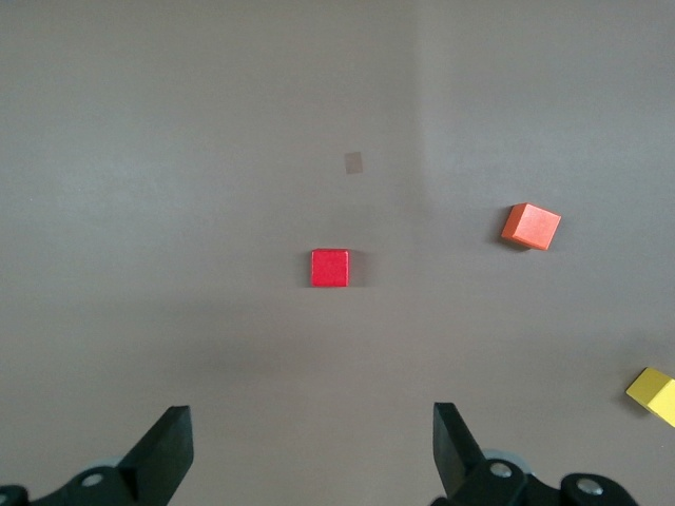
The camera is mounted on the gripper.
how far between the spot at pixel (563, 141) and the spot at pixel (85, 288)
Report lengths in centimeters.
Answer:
I get 73.1 cm.
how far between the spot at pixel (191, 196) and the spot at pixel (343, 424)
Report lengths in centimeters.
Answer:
I get 40.8 cm.
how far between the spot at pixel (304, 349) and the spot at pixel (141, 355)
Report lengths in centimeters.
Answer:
I get 25.1 cm.
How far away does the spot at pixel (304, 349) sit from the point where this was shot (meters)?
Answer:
Looks like 0.608 m.
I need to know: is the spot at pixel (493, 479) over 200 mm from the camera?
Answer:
nope
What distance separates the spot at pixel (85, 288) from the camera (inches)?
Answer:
Its depth is about 24.3 in.
